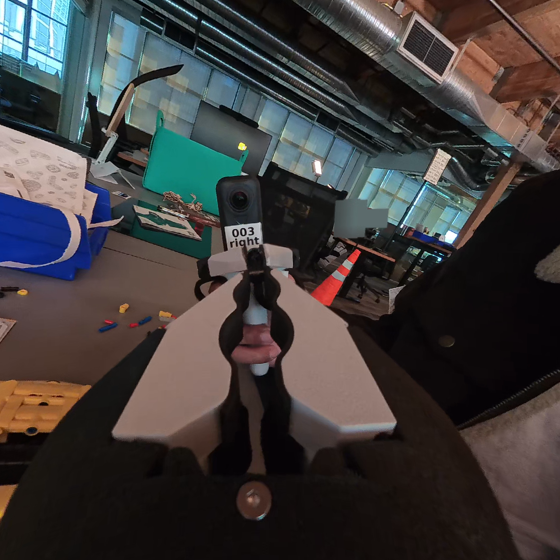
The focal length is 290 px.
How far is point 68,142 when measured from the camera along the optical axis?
148.75 inches

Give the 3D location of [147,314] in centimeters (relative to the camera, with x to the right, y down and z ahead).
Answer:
(-19.3, 5.2, 40.2)

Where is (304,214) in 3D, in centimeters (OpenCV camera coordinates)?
(10.3, -28.2, 131.3)

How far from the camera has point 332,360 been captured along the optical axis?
0.083 metres

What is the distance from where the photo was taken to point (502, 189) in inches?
184.64

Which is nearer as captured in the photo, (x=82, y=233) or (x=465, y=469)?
(x=465, y=469)

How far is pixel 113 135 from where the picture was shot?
1279 mm

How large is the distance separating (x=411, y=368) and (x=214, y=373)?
0.305 m

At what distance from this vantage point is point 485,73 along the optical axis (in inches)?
161.36

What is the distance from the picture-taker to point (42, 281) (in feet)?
1.210

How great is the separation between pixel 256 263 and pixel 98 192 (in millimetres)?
515

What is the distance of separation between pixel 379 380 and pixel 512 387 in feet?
0.867

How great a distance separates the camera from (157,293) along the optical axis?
18.55 inches

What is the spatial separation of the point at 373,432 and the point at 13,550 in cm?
6.9

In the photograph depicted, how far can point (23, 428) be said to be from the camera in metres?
0.162

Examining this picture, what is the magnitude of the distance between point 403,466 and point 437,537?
13 mm

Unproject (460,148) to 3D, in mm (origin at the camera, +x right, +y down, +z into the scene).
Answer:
(3029, -2188, 5296)

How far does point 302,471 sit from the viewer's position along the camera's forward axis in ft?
0.827

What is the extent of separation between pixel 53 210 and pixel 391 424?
431 mm
